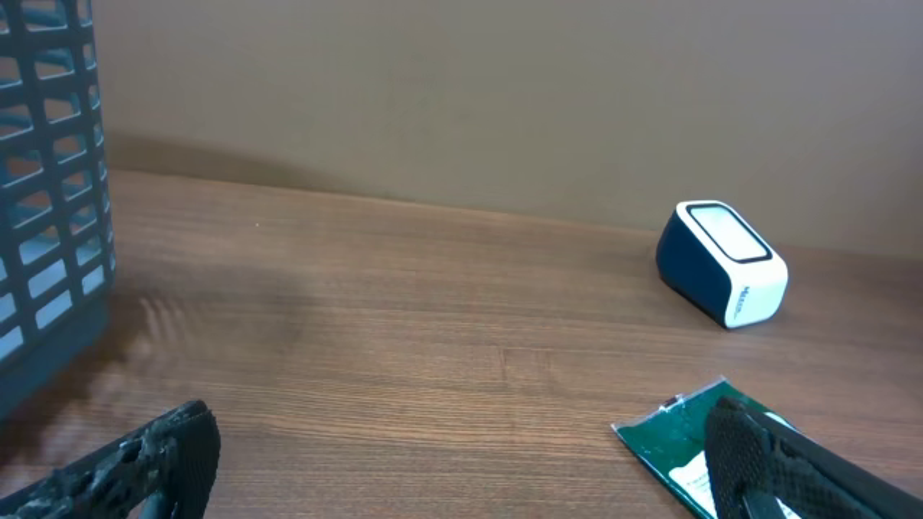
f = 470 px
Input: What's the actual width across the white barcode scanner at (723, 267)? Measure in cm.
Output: I'd estimate 13.9 cm.
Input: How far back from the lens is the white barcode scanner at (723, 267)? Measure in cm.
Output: Maybe 45.0 cm.
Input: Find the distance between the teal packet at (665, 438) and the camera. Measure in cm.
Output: Maybe 32.8 cm.
